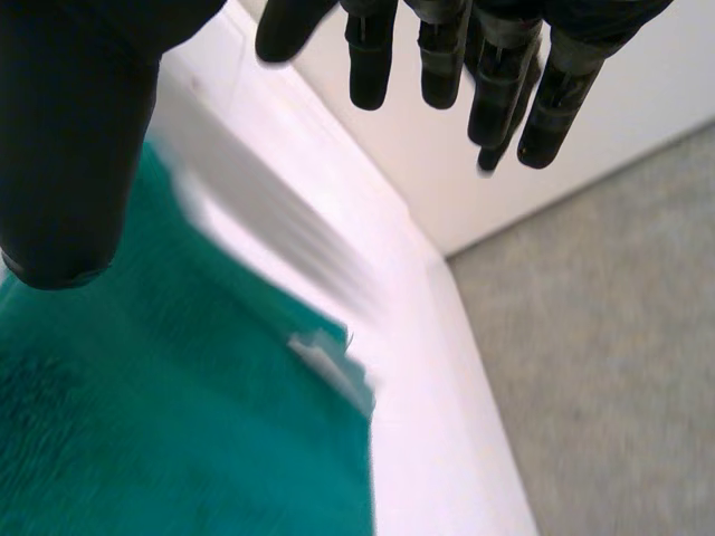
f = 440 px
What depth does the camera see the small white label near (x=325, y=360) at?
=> Looks like 30.8 centimeters.
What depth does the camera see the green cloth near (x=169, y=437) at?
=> Looks like 18.0 centimeters.
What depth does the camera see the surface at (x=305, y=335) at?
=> Looks like 30.1 centimeters.
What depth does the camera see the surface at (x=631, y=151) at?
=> Looks like 72.6 centimeters.
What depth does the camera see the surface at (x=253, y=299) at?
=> Looks like 26.9 centimeters.
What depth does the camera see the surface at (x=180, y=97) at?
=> Looks like 30.8 centimeters.
